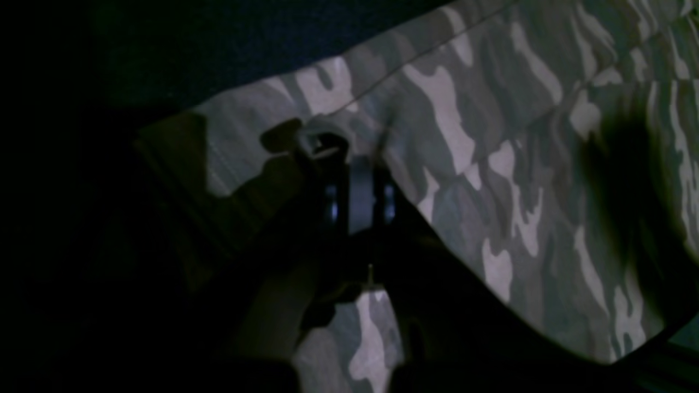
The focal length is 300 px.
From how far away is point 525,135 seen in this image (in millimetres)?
165

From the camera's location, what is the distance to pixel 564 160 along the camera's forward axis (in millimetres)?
171

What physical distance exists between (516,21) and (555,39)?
2.6cm

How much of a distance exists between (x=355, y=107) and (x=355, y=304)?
0.307 feet

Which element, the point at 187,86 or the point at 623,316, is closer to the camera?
the point at 187,86

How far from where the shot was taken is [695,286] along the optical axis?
20.7 cm

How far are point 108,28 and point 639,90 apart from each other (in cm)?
29.5

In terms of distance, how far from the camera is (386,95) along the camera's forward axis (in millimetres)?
135

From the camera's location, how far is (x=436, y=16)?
142 millimetres

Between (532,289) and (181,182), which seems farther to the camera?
(532,289)

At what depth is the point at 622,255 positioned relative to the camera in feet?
0.60

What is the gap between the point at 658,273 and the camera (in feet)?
0.63

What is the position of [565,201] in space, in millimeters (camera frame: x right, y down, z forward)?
(123, 1, 172)

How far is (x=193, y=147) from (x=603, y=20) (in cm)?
23.3

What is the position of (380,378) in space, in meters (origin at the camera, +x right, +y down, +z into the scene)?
(0.013, 0.091, 0.150)

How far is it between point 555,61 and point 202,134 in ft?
0.59

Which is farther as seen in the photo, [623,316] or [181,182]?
[623,316]

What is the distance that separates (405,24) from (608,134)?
0.14 m

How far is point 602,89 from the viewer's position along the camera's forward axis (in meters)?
0.18

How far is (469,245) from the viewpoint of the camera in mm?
158

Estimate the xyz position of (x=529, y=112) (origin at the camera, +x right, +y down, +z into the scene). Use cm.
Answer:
(9.1, -4.6, 15.4)
